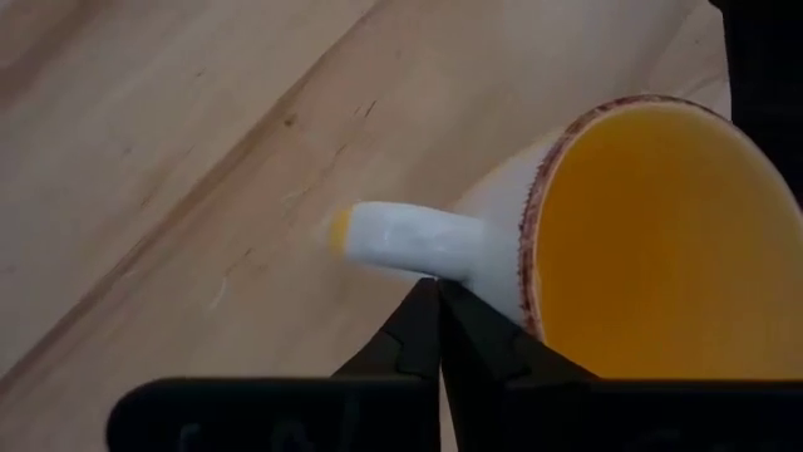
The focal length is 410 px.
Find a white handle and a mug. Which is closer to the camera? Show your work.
White handle: pixel (419, 239), depth ≈ 9.6 cm
Mug: pixel (622, 239), depth ≈ 12.2 cm
Depths: 9.6 < 12.2
Closer: white handle
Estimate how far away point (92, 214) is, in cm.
14.4
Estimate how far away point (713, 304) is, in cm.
11.8
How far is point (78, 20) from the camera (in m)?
0.151
